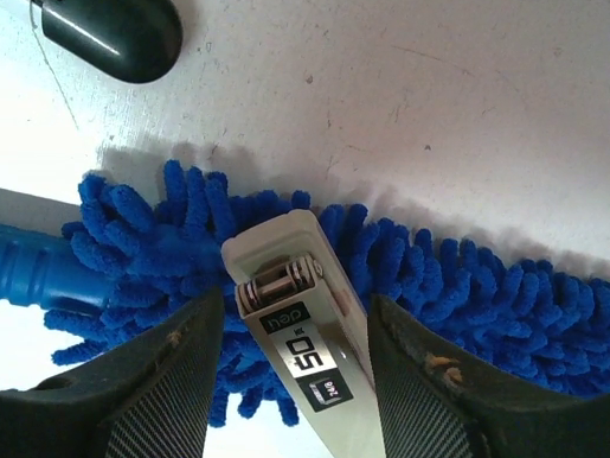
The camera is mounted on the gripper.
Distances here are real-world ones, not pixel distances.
[INFO] the point at (71,139) distance from the point at (174,328): 78 mm
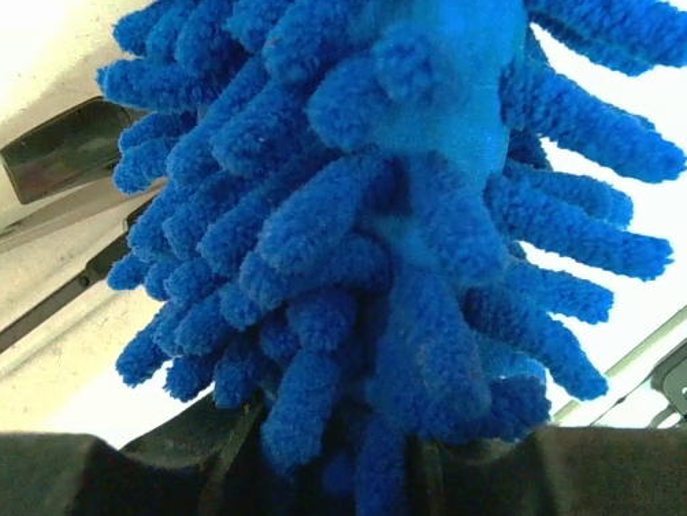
[INFO] the point at (8,132) distance from the point at (628,366): 345 mm
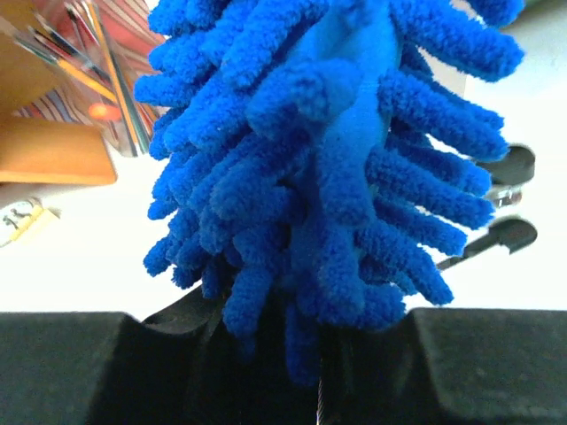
[INFO] the point at (120,141) distance from the point at (335,55): 486 mm
